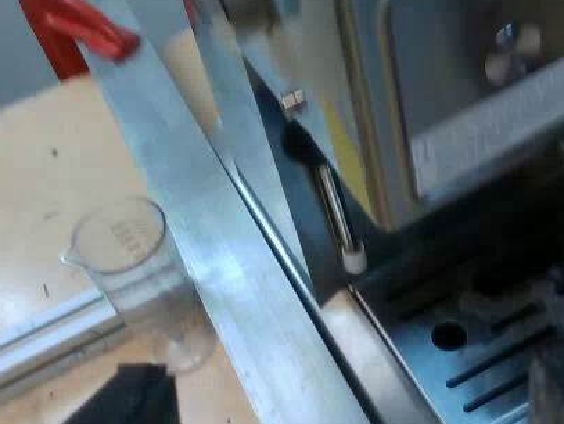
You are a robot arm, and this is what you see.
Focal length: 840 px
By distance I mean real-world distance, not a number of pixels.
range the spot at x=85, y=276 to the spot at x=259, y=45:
0.332 m
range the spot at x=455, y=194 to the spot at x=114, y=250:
0.260 m
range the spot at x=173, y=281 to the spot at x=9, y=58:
0.756 m
